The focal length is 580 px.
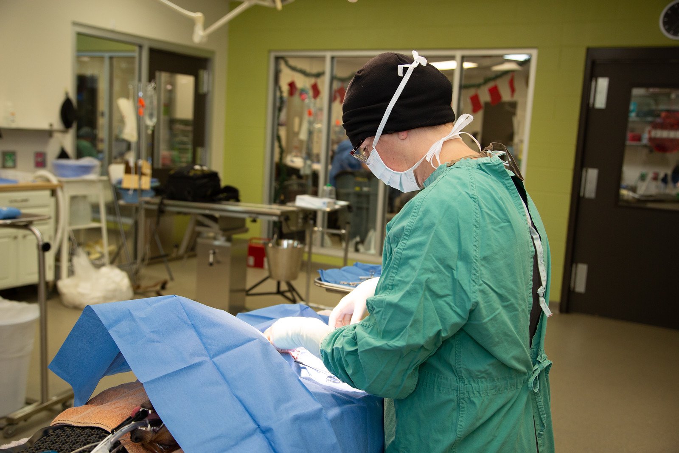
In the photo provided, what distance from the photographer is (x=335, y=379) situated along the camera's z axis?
4.72 feet

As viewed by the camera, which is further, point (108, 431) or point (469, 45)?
point (469, 45)

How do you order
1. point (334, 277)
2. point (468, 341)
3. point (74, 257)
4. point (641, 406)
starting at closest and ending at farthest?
point (468, 341), point (334, 277), point (641, 406), point (74, 257)

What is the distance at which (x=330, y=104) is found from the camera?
231 inches

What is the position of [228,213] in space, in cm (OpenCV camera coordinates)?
(-79, -9, 411)

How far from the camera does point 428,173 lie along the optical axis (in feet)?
4.01

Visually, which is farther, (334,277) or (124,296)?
(124,296)

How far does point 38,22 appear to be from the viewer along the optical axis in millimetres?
4441

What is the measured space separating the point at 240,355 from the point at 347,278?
48.8 inches

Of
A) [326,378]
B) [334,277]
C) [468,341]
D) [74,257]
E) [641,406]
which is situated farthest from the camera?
[74,257]

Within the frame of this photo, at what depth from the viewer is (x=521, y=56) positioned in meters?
5.02

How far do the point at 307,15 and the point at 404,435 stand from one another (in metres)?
5.32

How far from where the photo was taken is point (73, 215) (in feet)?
15.7

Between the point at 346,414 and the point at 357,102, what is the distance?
0.66 meters

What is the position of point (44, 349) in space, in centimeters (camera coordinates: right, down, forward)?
(-136, 57, 266)

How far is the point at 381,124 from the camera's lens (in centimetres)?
118

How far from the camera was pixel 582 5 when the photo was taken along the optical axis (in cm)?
468

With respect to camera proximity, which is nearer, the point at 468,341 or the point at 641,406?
the point at 468,341

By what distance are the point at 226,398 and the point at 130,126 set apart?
14.9 ft

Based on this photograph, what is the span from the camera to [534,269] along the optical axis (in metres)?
1.12

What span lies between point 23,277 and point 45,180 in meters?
0.75

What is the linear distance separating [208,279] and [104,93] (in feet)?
7.48

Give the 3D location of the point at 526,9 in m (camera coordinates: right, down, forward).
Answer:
(1.58, -1.83, 4.87)
